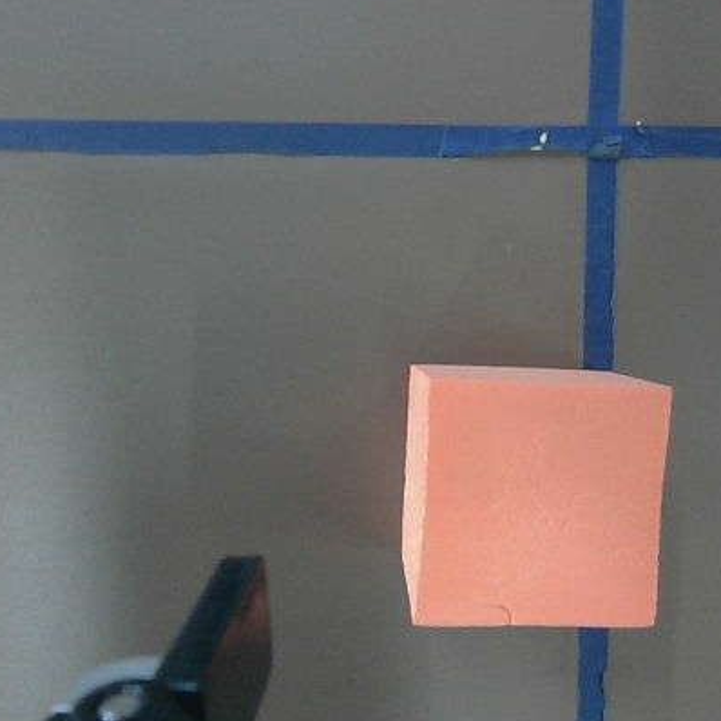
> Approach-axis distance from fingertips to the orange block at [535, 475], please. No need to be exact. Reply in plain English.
The remaining forward travel before the fingers are even with the orange block at [535, 475] is 5 cm.
